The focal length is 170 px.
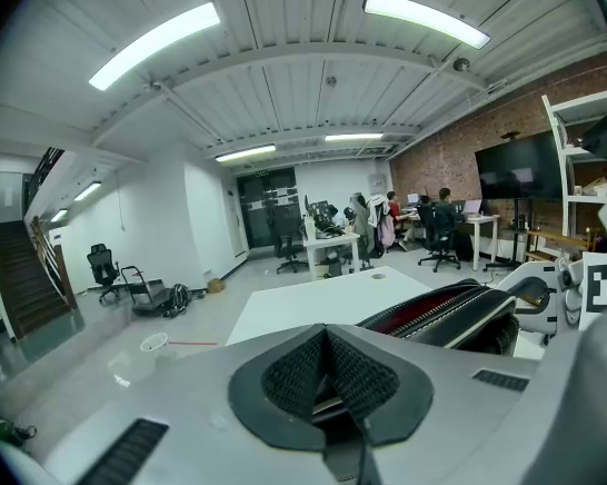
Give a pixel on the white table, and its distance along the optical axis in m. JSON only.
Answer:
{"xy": [301, 306], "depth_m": 0.526}

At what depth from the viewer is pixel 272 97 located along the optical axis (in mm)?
2003

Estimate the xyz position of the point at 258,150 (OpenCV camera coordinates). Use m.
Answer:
(-0.912, -1.786, 3.015)

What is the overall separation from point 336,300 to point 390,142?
15.221 feet

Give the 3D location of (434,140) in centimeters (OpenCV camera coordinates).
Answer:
(270.9, -218.1, 256.2)

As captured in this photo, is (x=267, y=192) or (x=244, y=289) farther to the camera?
(x=267, y=192)

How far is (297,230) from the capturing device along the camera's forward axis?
5010 millimetres

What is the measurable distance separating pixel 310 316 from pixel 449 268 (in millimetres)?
2637

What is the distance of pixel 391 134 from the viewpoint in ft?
9.723

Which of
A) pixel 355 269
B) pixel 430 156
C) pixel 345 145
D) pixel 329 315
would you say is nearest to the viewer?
pixel 329 315

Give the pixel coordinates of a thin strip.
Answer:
(325, 404)

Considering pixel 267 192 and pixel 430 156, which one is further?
pixel 267 192

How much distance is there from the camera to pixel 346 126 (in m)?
2.977

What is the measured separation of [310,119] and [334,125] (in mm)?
554

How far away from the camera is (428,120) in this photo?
8.101ft

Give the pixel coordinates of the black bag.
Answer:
(451, 313)

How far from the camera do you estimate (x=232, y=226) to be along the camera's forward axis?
4475 millimetres

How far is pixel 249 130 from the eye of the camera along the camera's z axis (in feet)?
9.480

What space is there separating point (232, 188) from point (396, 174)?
4899 mm

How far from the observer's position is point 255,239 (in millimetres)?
5162
